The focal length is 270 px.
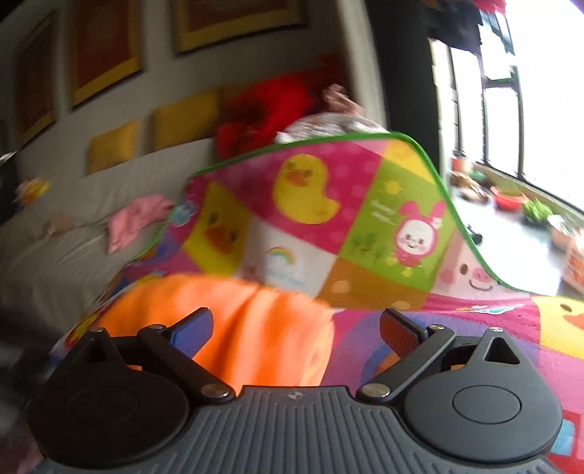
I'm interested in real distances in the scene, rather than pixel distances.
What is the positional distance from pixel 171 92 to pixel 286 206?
1180 mm

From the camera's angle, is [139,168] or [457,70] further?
[457,70]

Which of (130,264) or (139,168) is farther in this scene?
(139,168)

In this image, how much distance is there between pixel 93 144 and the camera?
47.92 inches

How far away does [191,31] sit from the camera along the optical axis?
38.96 inches

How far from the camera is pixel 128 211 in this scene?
859 millimetres

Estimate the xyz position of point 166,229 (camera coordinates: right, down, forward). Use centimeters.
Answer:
(-35.4, -4.9, 69.3)

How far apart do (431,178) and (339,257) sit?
0.22 metres

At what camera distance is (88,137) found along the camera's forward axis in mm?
1244

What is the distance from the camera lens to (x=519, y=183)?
68.15 inches

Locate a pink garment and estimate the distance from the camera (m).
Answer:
(134, 218), 0.848 m

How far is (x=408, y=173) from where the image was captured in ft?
1.38

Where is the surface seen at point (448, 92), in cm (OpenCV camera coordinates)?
(190.2, -193.3, 258.5)

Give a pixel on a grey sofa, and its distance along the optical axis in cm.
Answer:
(73, 226), 115.5 cm

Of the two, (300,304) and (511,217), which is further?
(511,217)

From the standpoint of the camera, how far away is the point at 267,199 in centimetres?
48.8

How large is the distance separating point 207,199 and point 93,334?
58.9 centimetres

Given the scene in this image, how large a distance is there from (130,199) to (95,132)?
25.68 inches

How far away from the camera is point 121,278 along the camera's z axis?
0.56m
